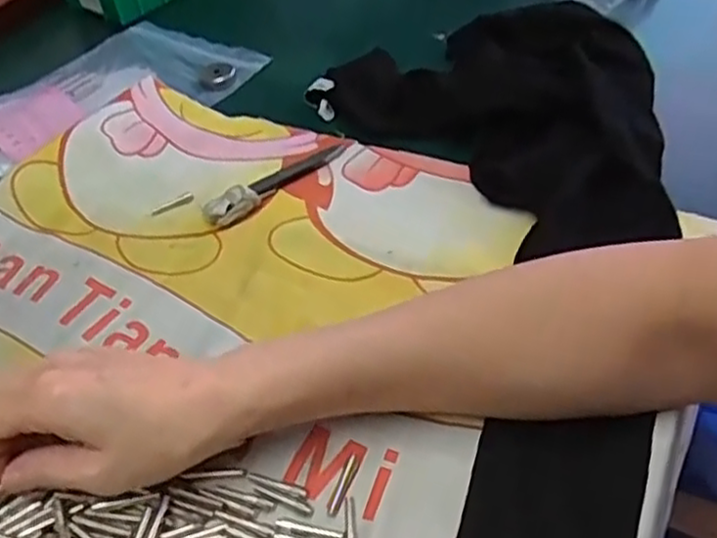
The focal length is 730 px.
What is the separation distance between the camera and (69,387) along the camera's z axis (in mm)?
298

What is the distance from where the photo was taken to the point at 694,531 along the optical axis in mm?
941

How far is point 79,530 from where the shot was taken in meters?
0.310

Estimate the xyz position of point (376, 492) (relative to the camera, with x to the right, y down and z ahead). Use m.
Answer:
(0.008, 0.097, 0.318)

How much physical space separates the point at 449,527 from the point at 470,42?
0.363 meters

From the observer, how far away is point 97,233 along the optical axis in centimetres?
46.1

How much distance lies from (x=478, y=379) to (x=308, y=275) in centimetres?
13.9

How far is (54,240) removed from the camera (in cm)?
45.9

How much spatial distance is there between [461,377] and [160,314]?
18.3 centimetres

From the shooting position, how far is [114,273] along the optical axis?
0.433m

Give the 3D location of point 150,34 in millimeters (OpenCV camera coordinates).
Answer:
(-183, -206, 639)

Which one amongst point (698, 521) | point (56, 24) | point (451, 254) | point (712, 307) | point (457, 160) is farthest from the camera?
point (698, 521)

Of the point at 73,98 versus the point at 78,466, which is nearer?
the point at 78,466

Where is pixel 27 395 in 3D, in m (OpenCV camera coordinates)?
(-0.136, 0.052, 0.299)

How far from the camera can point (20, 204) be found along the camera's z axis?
0.473m

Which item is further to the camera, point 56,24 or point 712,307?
point 56,24

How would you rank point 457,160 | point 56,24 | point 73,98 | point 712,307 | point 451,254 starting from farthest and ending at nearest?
point 56,24
point 73,98
point 457,160
point 451,254
point 712,307

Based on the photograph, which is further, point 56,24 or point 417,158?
point 56,24

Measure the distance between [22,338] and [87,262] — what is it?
0.062 metres

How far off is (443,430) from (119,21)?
0.513 meters

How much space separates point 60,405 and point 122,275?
150 millimetres

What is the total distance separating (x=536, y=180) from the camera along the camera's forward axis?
426 millimetres

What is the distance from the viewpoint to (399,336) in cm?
30.6
